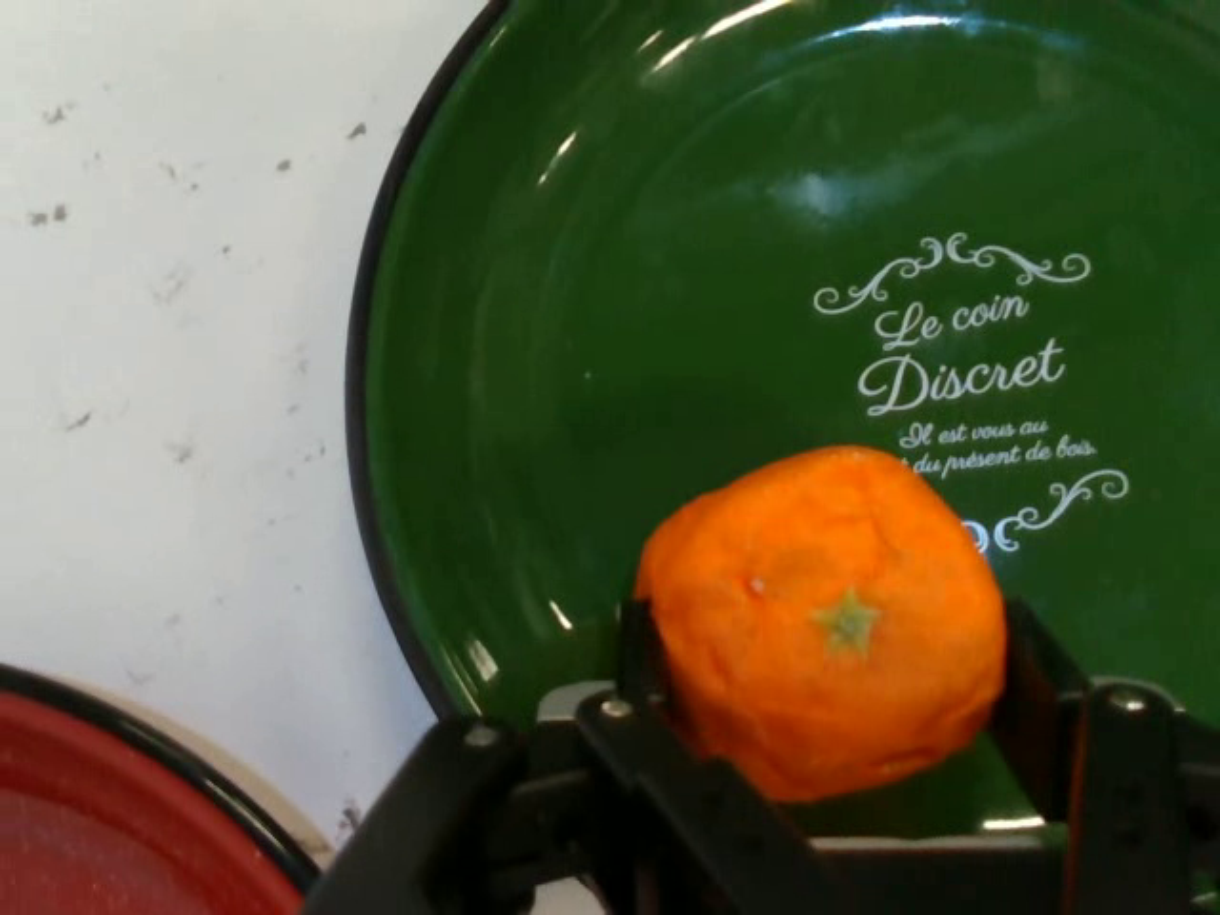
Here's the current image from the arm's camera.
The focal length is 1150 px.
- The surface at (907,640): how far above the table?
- 59 millimeters
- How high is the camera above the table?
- 231 millimeters
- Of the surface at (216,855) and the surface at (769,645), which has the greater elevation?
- the surface at (769,645)
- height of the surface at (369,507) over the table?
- 30 millimeters
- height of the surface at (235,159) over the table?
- 0 millimeters
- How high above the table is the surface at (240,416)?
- 0 millimeters
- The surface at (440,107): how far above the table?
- 31 millimeters
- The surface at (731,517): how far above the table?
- 47 millimeters
